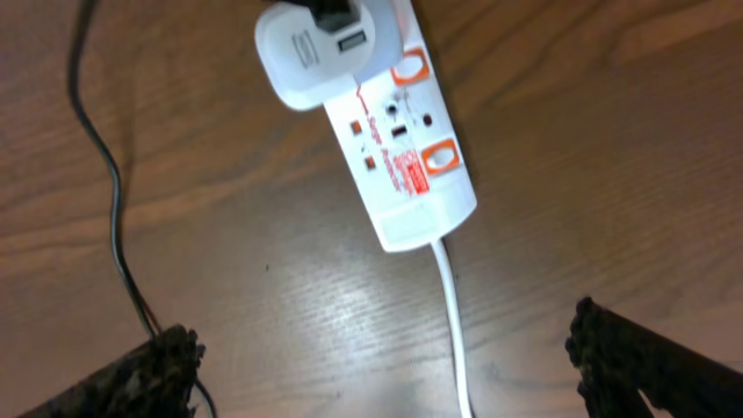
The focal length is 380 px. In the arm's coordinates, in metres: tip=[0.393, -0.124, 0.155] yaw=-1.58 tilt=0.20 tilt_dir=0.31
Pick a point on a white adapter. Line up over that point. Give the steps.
White adapter: pixel (318, 63)
Going straight down, the gripper lands at: (384, 211)
Error right in the picture: about -0.031 m
Error up in the picture: about 0.081 m
Picture right, in the arm's axes = (cos(yaw), sin(yaw)) = (cos(-1.58), sin(-1.58)) = (-0.009, -1.000)
Picture up, in the arm's axes = (-sin(yaw), cos(yaw)) = (1.000, -0.009)
Move = error right * picture right + error up * picture up = -0.031 * (-0.009, -1.000) + 0.081 * (1.000, -0.009) = (0.081, 0.030) m
New position = tip + move = (0.393, -0.124) + (0.081, 0.030) = (0.474, -0.094) m
Length of the move = sqrt(0.081^2 + 0.030^2) = 0.086 m
Lined up to begin with (within 0.02 m)? 0.086 >= 0.02, so no
